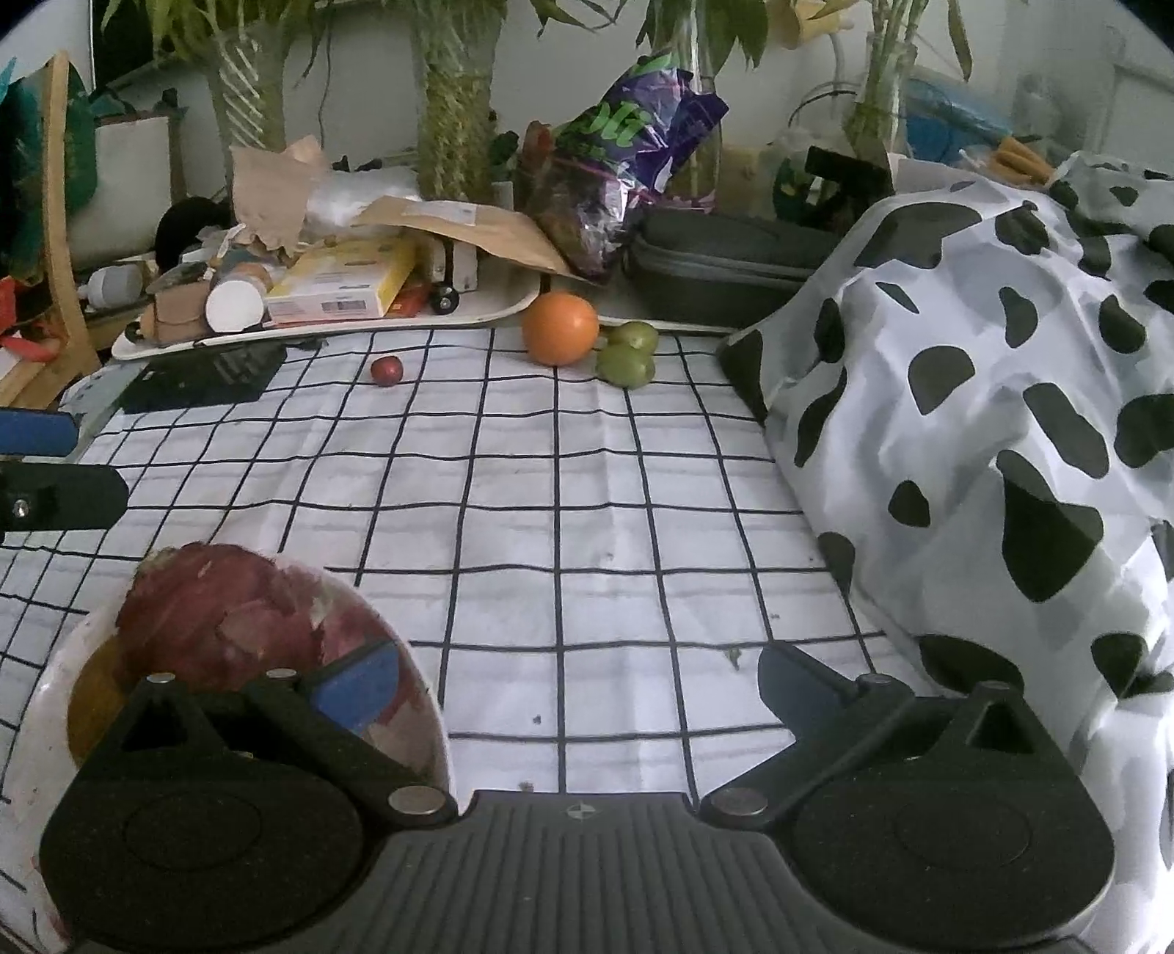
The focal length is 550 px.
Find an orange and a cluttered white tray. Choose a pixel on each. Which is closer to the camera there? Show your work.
Orange: at (560, 326), depth ≈ 34.3 cm
Cluttered white tray: at (507, 289), depth ≈ 44.2 cm
Comparison: 34.3 < 44.2
Closer: orange
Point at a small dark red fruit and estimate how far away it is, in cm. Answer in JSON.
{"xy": [389, 369], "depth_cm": 34.3}
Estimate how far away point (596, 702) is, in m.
0.204
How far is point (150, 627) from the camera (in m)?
0.130
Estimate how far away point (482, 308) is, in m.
0.423
